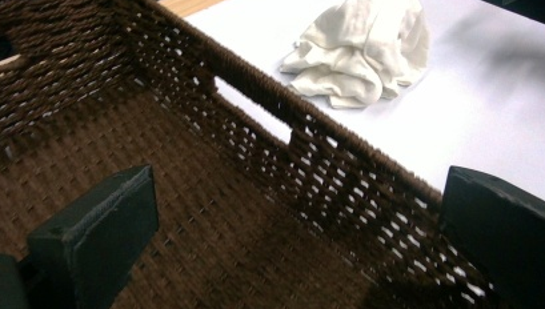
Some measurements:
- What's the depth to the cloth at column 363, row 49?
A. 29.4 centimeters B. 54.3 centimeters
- A. 29.4 centimeters
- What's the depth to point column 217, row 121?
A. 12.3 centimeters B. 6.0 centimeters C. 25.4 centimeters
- C. 25.4 centimeters
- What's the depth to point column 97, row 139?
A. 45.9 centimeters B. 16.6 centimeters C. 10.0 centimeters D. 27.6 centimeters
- D. 27.6 centimeters
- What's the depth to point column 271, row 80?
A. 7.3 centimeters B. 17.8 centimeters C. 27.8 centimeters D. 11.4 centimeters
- B. 17.8 centimeters
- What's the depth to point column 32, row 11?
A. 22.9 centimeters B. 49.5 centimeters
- A. 22.9 centimeters
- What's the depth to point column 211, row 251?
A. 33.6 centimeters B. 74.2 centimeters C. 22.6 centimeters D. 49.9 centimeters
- C. 22.6 centimeters
